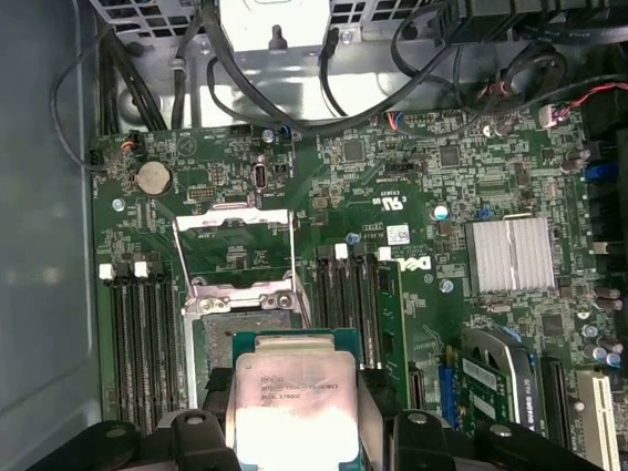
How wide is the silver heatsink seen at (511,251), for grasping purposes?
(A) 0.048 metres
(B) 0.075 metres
A
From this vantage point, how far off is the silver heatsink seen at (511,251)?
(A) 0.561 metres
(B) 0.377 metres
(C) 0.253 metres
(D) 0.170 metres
C
